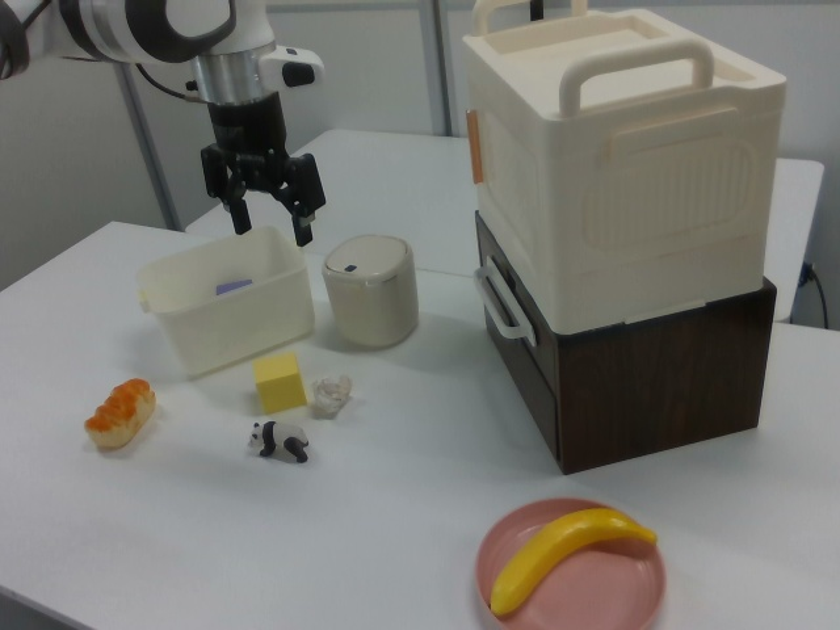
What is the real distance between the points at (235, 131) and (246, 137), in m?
0.012
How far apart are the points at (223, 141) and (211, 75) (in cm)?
7.1
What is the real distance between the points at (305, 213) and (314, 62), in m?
0.157
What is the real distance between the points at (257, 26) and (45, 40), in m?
0.193
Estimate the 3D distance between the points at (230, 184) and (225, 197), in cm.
2.8
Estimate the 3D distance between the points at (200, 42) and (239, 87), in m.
0.077
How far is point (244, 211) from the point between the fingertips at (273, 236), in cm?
4.9
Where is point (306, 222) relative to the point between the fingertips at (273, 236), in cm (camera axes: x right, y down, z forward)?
4.4, -1.2, -4.3
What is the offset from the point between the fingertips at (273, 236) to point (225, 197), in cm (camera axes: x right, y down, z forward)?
-5.4, -4.4, -0.9
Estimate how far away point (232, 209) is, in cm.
91.6
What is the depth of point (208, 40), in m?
0.723
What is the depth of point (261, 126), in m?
0.821
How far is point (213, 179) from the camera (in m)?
0.905
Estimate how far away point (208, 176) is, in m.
0.907
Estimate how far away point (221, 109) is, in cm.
82.0
